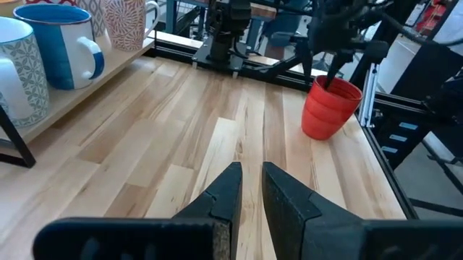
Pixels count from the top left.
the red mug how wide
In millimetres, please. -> About 81 millimetres, judging by the image.
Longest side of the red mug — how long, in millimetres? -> 124 millimetres or so.
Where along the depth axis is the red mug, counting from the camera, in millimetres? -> Close to 407 millimetres.
